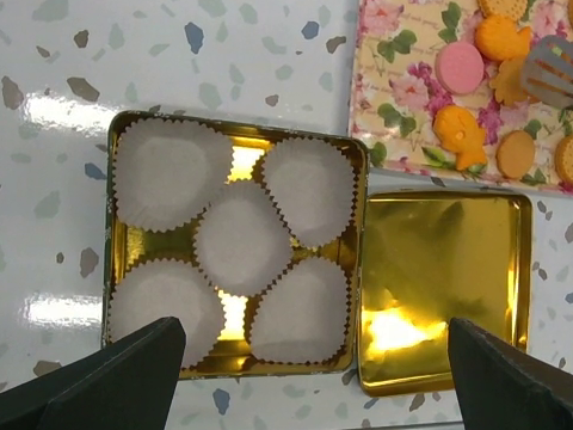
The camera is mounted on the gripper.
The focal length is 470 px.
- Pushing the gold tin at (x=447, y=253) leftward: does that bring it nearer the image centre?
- yes
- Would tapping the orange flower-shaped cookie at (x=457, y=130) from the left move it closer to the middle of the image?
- no
